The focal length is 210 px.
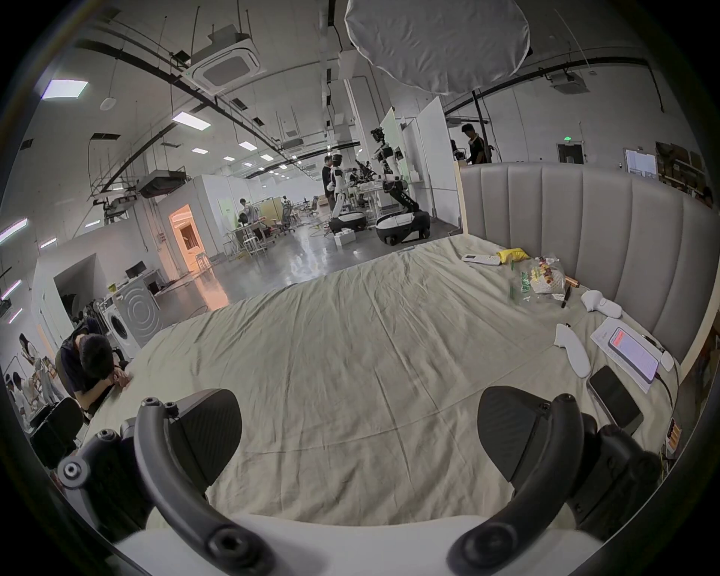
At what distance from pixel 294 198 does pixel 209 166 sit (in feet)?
11.189

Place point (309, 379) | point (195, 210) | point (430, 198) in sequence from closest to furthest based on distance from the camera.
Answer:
point (309, 379) < point (430, 198) < point (195, 210)

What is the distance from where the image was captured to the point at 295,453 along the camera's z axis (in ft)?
0.911

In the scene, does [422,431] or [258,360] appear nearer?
[422,431]

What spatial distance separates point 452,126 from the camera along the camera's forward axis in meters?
6.485

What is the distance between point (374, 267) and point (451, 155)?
2.127 metres

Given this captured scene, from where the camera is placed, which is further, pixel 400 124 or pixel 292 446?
pixel 400 124

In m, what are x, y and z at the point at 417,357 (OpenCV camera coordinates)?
(0.119, 0.146, 0.420)

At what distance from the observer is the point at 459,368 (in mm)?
364

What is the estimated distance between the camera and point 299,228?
243.59 inches

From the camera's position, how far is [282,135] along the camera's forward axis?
5881 mm

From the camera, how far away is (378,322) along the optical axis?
561 millimetres

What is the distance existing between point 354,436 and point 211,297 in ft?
12.301

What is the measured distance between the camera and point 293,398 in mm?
392

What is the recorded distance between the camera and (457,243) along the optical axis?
909 millimetres

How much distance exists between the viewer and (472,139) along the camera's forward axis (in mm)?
2825

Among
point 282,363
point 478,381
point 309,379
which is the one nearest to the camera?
point 478,381

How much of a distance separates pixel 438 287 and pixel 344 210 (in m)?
3.827

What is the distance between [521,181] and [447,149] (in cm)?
208.8

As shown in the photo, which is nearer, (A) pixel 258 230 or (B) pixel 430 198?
(B) pixel 430 198

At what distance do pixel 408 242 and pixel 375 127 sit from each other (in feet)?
13.958

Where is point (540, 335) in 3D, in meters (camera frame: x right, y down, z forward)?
(0.397, 0.103, 0.351)

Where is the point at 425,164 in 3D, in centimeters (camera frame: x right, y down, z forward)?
(104.3, -198.8, 293.8)
